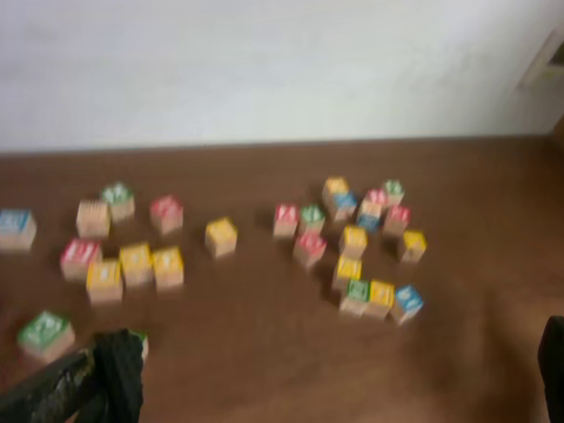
Distance from the claw tips to the red-faced cube at pixel column 84, row 253 is estimated at 17 inches.
In the gripper's forward direction, the gap from the tips to the green-faced cube at pixel column 355, row 299 measures 12 inches.
Relative to the gripper, the green-faced cube at pixel column 355, row 299 is on the right.
